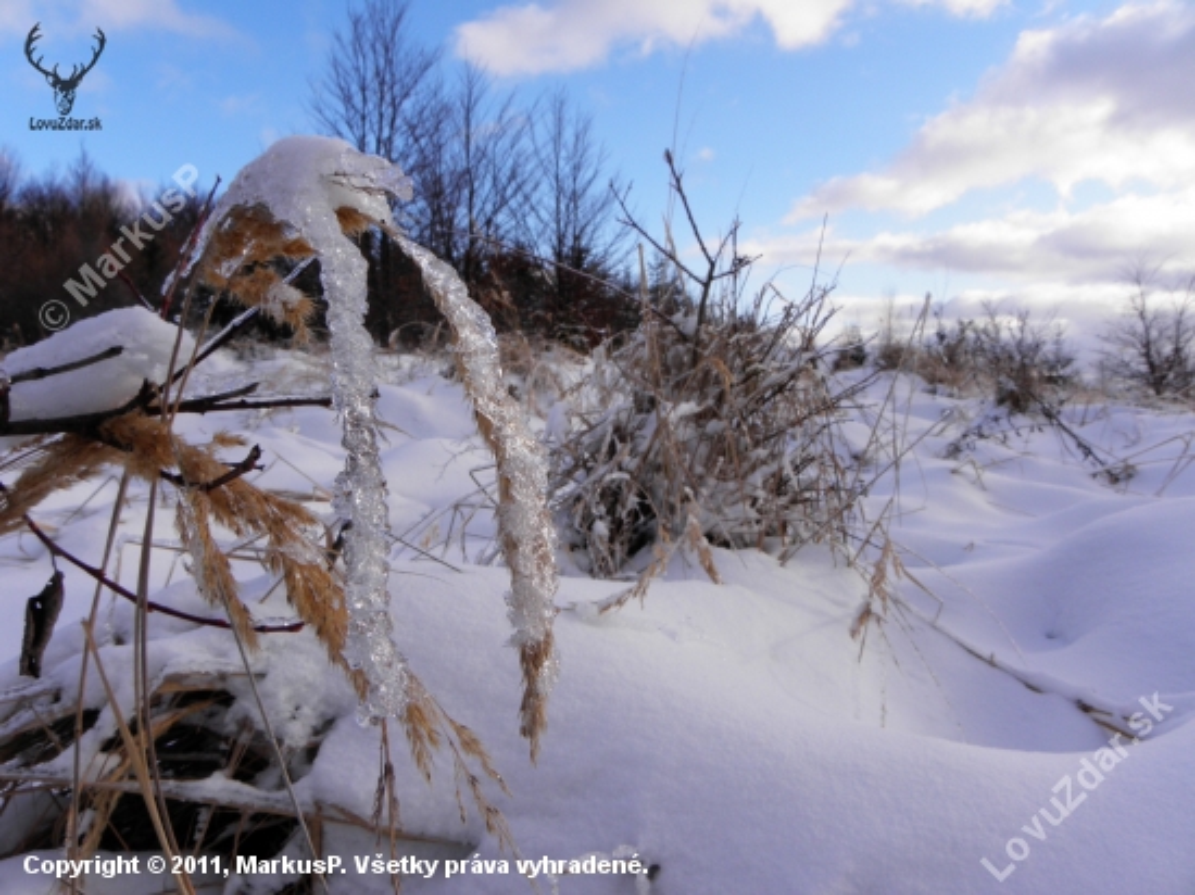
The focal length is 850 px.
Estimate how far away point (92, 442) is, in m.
0.38
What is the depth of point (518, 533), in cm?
32.0
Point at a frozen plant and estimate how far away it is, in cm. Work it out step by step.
Location: (322, 229)
Edges: (279, 142), (535, 750)
Apparent span = sqrt((535 - 279)^2 + (750 - 142)^2) = 660 px
True span ≈ 24.8 cm
Distance = focal length * true span / apparent span = 850 * 24.8 / 660 = 31.9 cm
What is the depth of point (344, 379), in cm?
29.2
